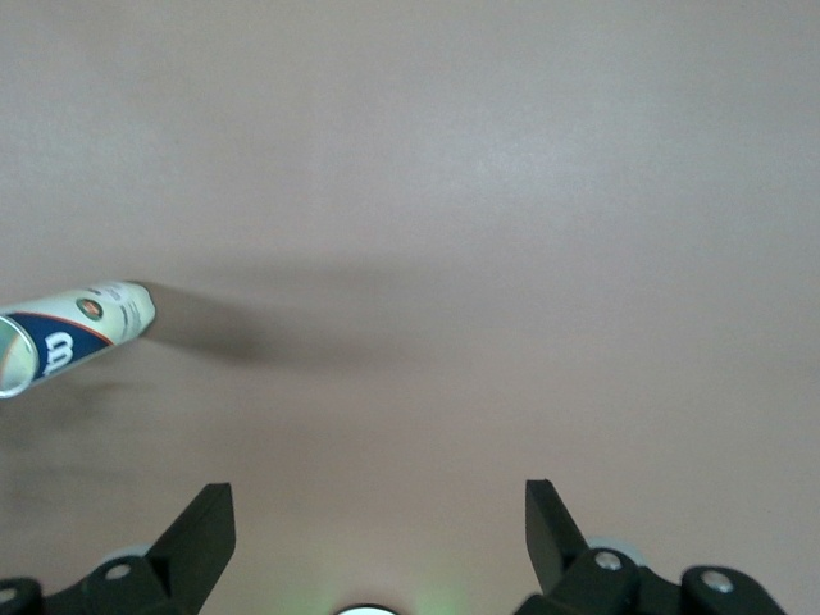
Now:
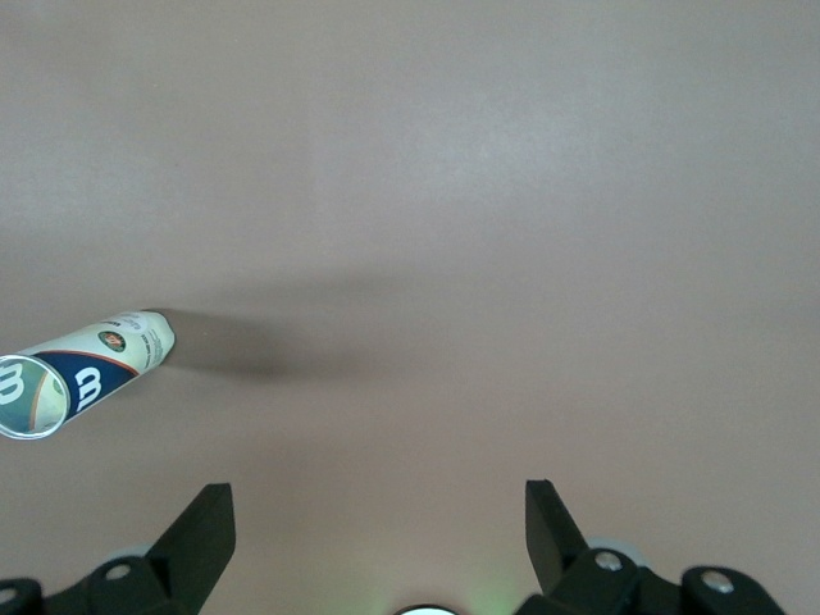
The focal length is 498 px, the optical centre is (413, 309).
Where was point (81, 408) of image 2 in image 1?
[49, 371]
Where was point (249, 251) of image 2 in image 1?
[238, 236]
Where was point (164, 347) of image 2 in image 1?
[143, 321]
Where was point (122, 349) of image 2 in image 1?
[99, 318]
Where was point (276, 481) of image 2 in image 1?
[238, 465]
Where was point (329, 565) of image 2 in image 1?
[282, 554]
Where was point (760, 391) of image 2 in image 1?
[724, 435]
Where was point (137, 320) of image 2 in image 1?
[118, 291]
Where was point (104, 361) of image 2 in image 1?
[78, 328]
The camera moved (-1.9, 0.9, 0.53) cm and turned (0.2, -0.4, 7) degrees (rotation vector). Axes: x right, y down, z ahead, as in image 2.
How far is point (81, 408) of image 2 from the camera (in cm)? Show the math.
Match in image 1: (49, 371)
Lens distortion: small
Without the rotation = (49, 371) rotated by (-0.2, 0.4, -7) degrees = (64, 416)
Shift in x = 64 - 81 = -17 px
Pixels from centre = 64 - 413 = -349 px
Depth = (focal length * move right - pixels from centre * move ahead) / shift = (498 * (-1.9) - (-349) * 0.53) / (-17) = (-946.2 - (-184.97)) / (-17) = -761.23 / (-17) = 44.8 cm
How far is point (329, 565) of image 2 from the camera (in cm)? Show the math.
Match in image 1: (282, 554)
Lens distortion: small
Without the rotation = (282, 554) rotated by (-0.2, 0.4, -7) degrees = (316, 570)
Shift in x = 316 - 329 = -13 px
Pixels from centre = 316 - 413 = -97 px
Depth = (focal length * move right - pixels from centre * move ahead) / shift = (498 * (-1.9) - (-97) * 0.53) / (-13) = (-946.2 - (-51.41)) / (-13) = -894.79 / (-13) = 68.8 cm
